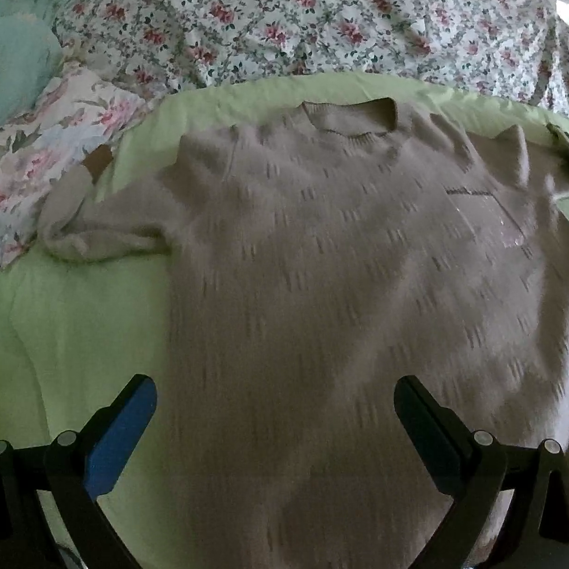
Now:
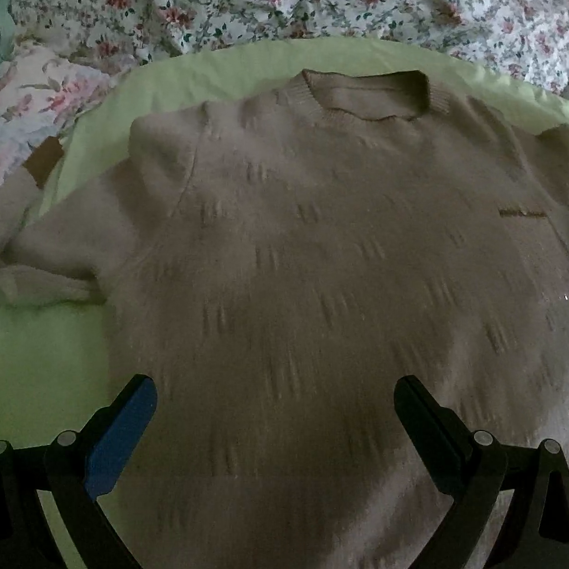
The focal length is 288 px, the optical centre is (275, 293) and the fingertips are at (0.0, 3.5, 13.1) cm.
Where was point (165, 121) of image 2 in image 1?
[207, 137]
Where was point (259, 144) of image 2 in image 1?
[273, 153]
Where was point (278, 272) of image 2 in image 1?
[289, 228]
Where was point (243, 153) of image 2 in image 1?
[263, 158]
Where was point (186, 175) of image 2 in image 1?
[225, 171]
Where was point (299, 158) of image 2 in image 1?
[301, 162]
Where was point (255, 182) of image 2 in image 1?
[272, 177]
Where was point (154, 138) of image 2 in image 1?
[200, 148]
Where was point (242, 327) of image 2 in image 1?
[267, 257]
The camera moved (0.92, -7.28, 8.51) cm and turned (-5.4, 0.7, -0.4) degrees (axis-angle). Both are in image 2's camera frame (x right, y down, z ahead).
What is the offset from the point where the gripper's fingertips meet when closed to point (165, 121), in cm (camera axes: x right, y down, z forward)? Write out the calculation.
Match in image 1: (207, 137)
Lens distortion: too large to triangulate
Depth by eye ≈ 20.2 cm
Right of the camera ≈ -9.4 cm
Down from the camera ≈ -14.8 cm
From the fingertips = (right, down, depth) - fingertips = (-9.4, -14.8, 20.2) - (0.0, 3.5, 13.1) = (-9.4, -18.3, 7.1) cm
If I closed now, would that point be between the fingertips? no
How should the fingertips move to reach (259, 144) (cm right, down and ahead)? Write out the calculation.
Match in image 1: (273, 153)
Lens distortion: too large to triangulate
Depth by eye ≈ 21.5 cm
Right of the camera ≈ -1.3 cm
Down from the camera ≈ -12.3 cm
From the fingertips = (right, down, depth) - fingertips = (-1.3, -12.3, 21.5) - (0.0, 3.5, 13.1) = (-1.3, -15.8, 8.4) cm
If I closed now, would that point be between the fingertips? no
